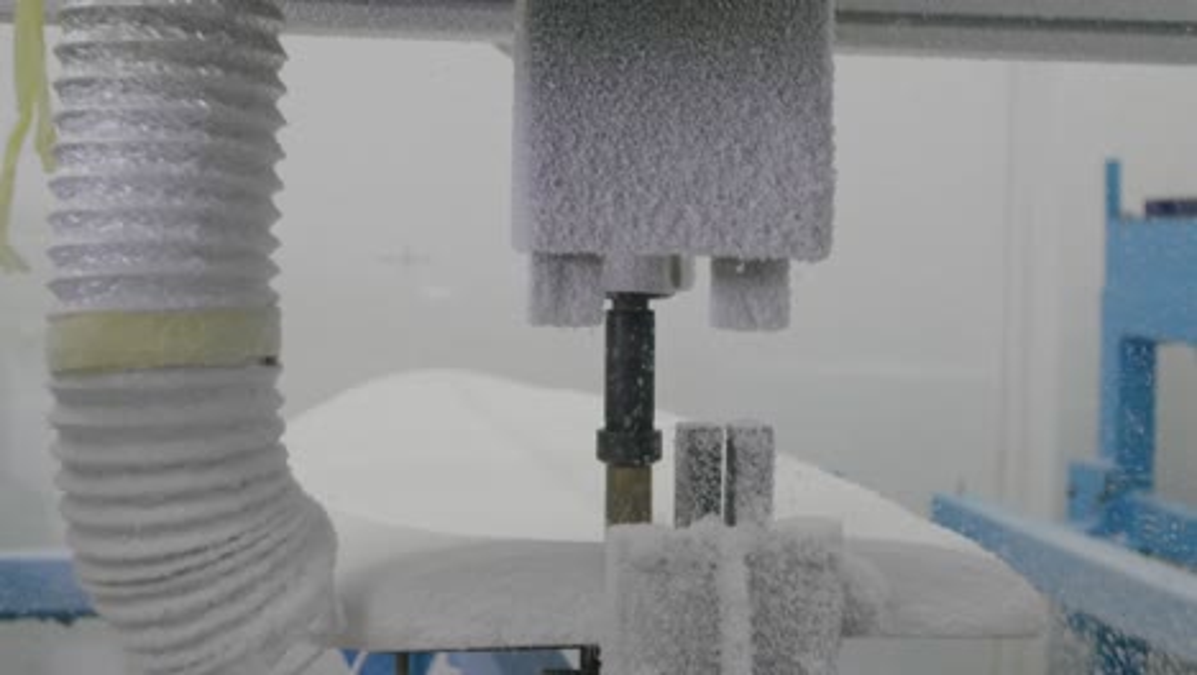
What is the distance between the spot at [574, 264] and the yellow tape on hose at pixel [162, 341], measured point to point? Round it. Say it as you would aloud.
twenty-one centimetres
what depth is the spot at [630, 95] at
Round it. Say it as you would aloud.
eighty-nine centimetres
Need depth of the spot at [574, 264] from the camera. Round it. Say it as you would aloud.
ninety-two centimetres
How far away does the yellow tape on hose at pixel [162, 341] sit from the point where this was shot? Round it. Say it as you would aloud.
eighty-six centimetres
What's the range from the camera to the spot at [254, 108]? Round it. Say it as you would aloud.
ninety centimetres
